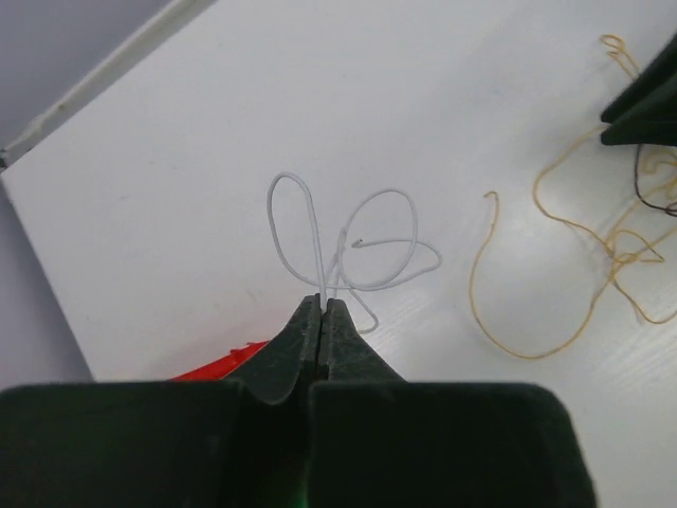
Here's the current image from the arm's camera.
Question: What is the distance between the camera and point column 634, row 192?
Answer: Roughly 33.5 cm.

Question: Work out how much farther point column 383, row 186 lies from the camera than point column 330, row 367 does.
Answer: 29.6 cm.

Question: Work out how far point column 298, row 475 is from the camera's viewpoint.
Answer: The camera is 6.6 cm from point column 298, row 475.

Question: Would you say point column 136, row 169 sits under 28 cm away from the camera? (yes/no)
Answer: no

Question: distance camera point column 63, row 56
Answer: The camera is 45.7 cm from point column 63, row 56.

Question: I want to know how far point column 360, row 273 is from the camera.
Answer: Approximately 37.0 cm.

